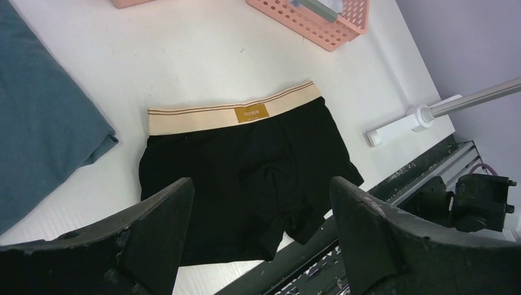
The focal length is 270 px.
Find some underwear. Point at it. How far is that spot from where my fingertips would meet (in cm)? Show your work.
Where the fingertips would meet: at (261, 181), depth ≈ 14.9 cm
Underwear: at (259, 150), depth ≈ 39.5 cm
Ahead = object depth - fingertip depth = 39.5 - 14.9 = 24.6 cm
Right of the fingertips ≈ -0.6 cm
Down from the fingertips ≈ -1.5 cm
Distance = √(ahead² + right² + down²) = √(24.6² + (-0.6)² + (-1.5)²) = 24.7 cm
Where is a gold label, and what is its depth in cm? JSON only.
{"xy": [250, 113], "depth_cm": 40.4}
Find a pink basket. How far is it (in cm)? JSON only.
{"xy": [330, 34], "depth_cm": 47.5}
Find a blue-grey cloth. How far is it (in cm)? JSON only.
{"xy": [56, 132], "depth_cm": 27.1}
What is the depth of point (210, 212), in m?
0.343
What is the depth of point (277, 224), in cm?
37.5
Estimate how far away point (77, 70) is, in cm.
31.6
